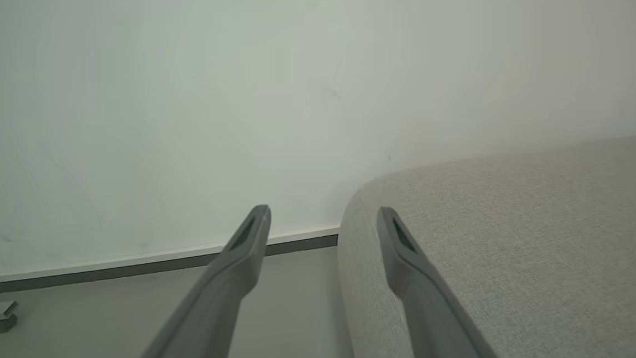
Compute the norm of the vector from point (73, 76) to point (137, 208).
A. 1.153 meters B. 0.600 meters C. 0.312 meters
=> C
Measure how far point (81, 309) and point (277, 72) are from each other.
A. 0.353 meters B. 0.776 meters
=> B
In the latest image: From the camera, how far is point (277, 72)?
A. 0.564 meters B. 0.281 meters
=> A
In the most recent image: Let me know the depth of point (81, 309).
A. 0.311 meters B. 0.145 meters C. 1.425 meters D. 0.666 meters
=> D
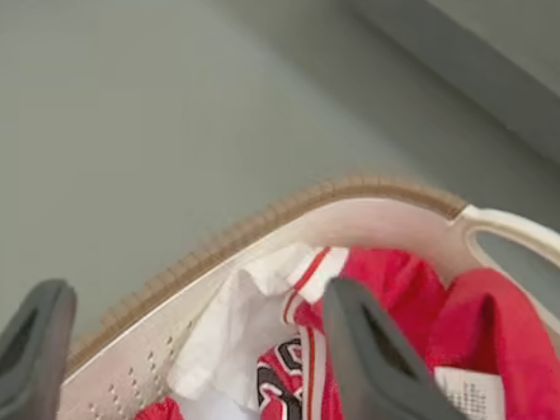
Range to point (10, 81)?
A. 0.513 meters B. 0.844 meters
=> A
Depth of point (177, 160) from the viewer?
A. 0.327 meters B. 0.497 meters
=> B
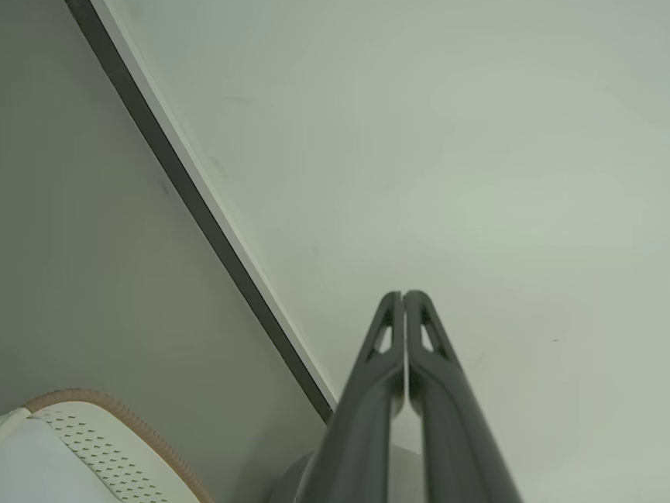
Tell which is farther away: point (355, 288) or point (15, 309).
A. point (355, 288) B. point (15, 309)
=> A
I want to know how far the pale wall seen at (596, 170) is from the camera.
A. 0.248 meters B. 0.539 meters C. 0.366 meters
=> B
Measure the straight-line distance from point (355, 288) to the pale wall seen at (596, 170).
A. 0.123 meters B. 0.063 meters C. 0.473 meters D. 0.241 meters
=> C
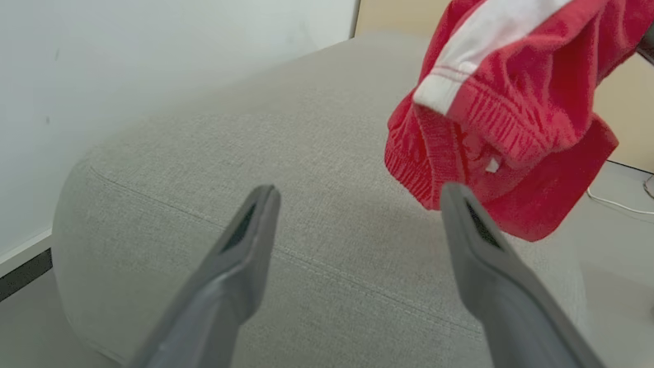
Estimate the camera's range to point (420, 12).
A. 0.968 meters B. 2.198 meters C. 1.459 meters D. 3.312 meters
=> C
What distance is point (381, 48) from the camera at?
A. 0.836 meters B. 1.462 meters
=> A
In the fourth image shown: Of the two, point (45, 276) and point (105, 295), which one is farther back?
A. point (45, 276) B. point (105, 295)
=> A
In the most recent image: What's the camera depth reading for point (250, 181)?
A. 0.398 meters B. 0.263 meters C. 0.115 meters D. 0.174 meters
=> A
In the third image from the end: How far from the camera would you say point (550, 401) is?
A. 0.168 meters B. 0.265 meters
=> B
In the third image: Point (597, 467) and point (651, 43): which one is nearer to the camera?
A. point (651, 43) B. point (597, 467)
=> A
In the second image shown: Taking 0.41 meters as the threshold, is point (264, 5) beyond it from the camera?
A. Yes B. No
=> A
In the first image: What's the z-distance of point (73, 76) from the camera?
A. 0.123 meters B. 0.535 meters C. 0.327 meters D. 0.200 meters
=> B
